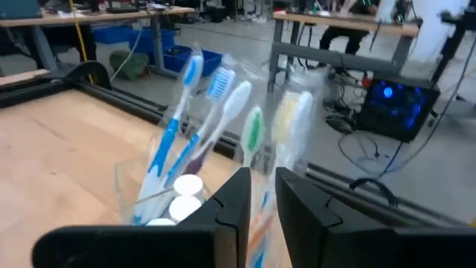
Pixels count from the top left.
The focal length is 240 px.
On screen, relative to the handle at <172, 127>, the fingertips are lower.
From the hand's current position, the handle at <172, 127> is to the left.
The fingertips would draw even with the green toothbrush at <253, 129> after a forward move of 4.8 centimeters.
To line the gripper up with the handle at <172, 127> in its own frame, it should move 7.5 centimeters left and 2.0 centimeters down.
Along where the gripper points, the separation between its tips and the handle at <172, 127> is 12.6 centimeters.
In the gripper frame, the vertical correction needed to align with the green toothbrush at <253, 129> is 0.6 centimeters up.
